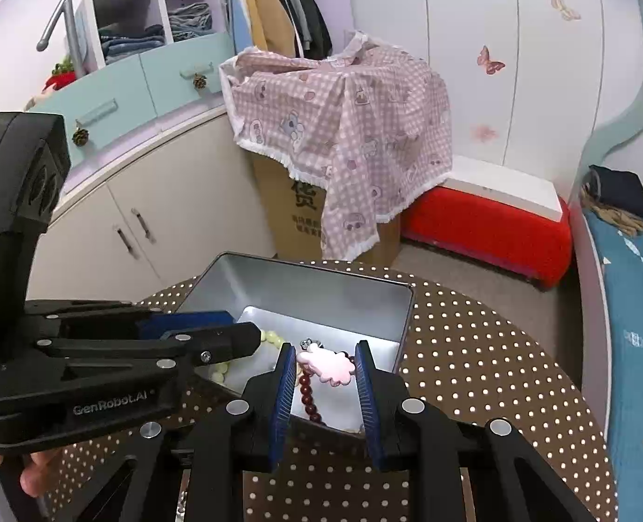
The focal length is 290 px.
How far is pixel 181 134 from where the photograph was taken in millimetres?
744

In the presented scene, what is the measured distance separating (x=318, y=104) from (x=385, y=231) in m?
0.599

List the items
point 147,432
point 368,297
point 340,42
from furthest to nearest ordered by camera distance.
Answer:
1. point 340,42
2. point 368,297
3. point 147,432

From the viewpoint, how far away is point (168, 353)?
0.089 meters

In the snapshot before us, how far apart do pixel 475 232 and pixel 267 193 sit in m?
0.857

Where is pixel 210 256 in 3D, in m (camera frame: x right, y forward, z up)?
(-0.398, 0.991, 0.022)

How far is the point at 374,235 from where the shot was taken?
2.705 feet

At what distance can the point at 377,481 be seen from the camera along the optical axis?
13.7cm

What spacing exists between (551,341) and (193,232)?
1.407 metres

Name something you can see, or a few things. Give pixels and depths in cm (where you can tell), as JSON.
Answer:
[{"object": "pink cloud-shaped charm", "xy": [328, 368], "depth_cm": 12.5}, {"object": "open silver tin", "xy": [309, 282], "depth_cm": 19.5}, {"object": "dark red bead bracelet", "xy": [307, 394]}]

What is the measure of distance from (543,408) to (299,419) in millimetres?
183

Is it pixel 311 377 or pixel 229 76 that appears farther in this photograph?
pixel 229 76

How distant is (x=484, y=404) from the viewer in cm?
16.1

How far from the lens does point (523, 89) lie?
85.2 cm

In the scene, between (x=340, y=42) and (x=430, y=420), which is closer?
(x=430, y=420)

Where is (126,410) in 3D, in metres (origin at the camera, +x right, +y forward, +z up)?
(-0.055, 0.059, -0.041)

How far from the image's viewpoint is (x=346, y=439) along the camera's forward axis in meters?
0.115

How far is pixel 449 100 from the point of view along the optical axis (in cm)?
109.4
